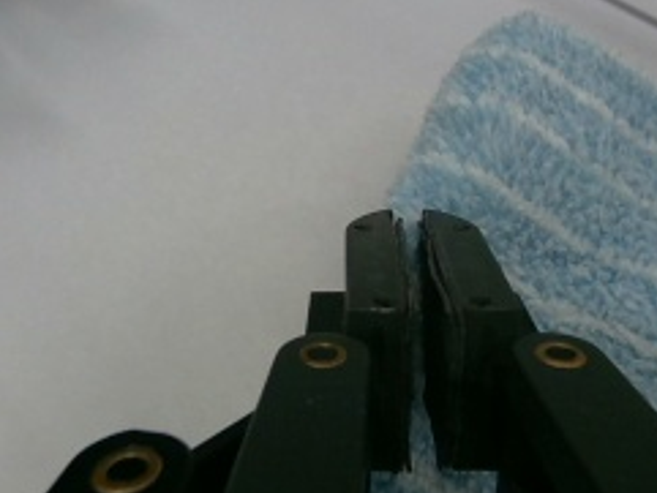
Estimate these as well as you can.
How far does the camera sit from the surface at [39, 230], in inches? A rough figure will do.
=> approx. 7 inches
I'd like to know which is nearer the camera: the surface at [606, 34] or the surface at [39, 61].
=> the surface at [606, 34]
Which lies at the greater depth: the surface at [582, 25] or the surface at [486, 213]?
=> the surface at [582, 25]
Depth of the surface at [309, 148] from the viewer, in inches? A rough figure will do.
=> approx. 7 inches
the depth at the surface at [339, 25], in inches? A rough figure will do.
=> approx. 8 inches
What's the as-the-crow-flies distance from the surface at [339, 25] to the surface at [39, 230], in inches? A rough figure will do.
=> approx. 5 inches
